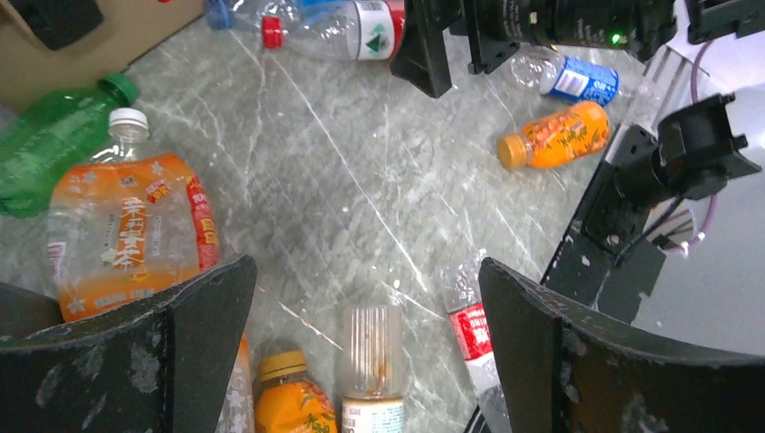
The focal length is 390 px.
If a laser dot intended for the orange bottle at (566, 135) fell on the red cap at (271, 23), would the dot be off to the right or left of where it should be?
Left.
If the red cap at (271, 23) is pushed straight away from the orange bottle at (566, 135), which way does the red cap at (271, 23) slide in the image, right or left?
Left.
